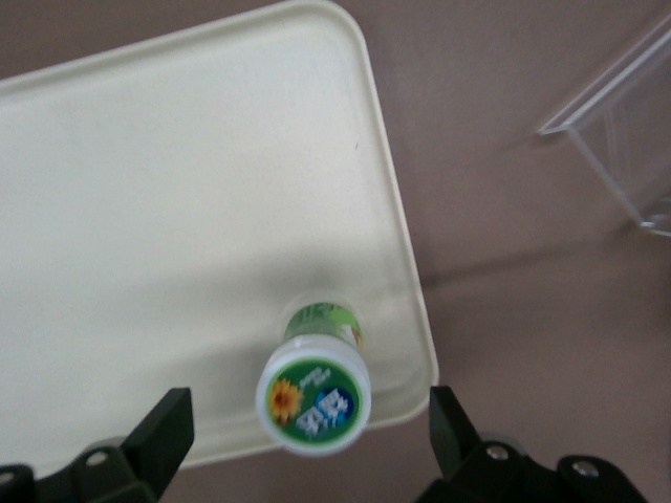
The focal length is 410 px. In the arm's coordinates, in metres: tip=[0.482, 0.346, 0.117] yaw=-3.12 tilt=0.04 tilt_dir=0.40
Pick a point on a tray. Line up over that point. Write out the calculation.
Tray: at (157, 188)
Spot straight below the gripper: (322, 355)
Offset right in the image ≈ -0.113 m
Offset up in the image ≈ 0.081 m
Image right, in the arm's axes = (cos(yaw), sin(yaw)) = (cos(-3.12), sin(-3.12)) = (-1.000, -0.022)
Image up, in the arm's axes = (-sin(yaw), cos(yaw)) = (0.022, -1.000)
Move = offset right · image right + offset up · image up = -0.113 · (-1.000, -0.022) + 0.081 · (0.022, -1.000) = (0.115, -0.079) m
Target = tip + move = (0.482, 0.346) + (0.115, -0.079) = (0.597, 0.267) m
Distance to move = √(0.115² + (-0.079)²) = 0.140 m
Lined up before the move (within 0.02 m)? 0.140 ≥ 0.02, so no
